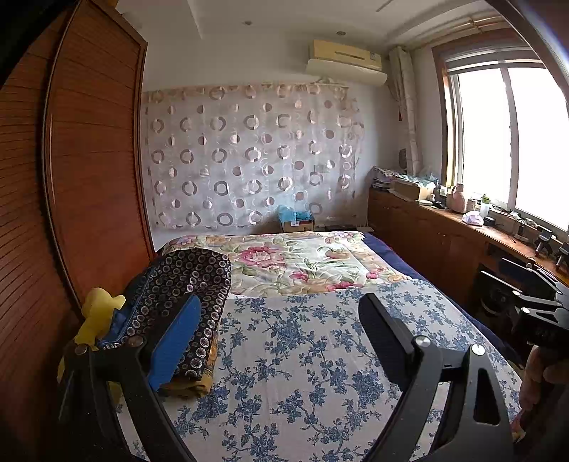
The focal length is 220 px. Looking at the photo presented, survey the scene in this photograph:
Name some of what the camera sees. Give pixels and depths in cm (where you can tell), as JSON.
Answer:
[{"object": "pink floral quilt", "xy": [295, 259], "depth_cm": 122.6}, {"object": "wooden wardrobe", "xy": [89, 178]}, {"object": "cluttered wooden counter", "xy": [481, 230]}, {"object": "blue floral sheet", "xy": [302, 355], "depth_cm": 32.3}]

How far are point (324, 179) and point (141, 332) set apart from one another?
2.127 m

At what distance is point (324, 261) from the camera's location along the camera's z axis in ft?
3.950

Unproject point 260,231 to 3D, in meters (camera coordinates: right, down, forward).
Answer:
(-0.191, -0.079, 2.234)

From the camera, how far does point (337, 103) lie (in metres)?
1.868

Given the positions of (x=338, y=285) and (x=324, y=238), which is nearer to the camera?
(x=338, y=285)

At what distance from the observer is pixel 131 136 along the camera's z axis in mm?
892

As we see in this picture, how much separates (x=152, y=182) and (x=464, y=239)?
273.5 cm

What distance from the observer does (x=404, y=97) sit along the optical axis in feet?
5.280

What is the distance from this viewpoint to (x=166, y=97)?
161.2 cm

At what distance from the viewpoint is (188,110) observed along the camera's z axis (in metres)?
1.706

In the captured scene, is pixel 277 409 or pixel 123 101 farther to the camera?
pixel 123 101

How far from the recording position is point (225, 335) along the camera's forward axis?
0.362m

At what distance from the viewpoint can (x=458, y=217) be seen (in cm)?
123.3

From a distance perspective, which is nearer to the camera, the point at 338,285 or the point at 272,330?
the point at 272,330

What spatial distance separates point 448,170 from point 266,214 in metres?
1.881

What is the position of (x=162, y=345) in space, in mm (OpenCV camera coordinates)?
(-46, 42, 70)

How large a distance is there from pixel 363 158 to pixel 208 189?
5.360 ft
